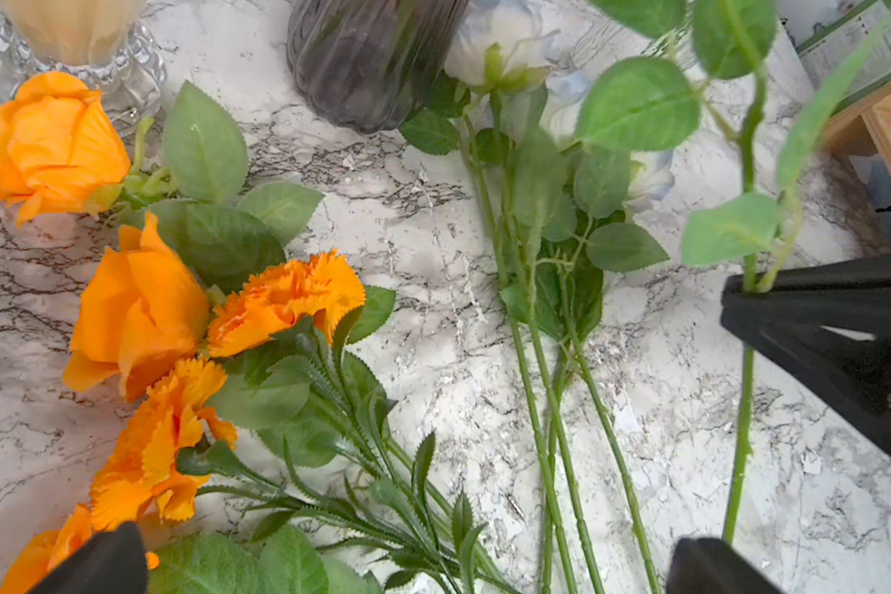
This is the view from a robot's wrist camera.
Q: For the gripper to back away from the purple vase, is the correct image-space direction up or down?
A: down
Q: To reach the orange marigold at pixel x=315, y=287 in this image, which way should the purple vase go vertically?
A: down
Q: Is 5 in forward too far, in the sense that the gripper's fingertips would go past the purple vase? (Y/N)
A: N
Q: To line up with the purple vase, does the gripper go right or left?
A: left
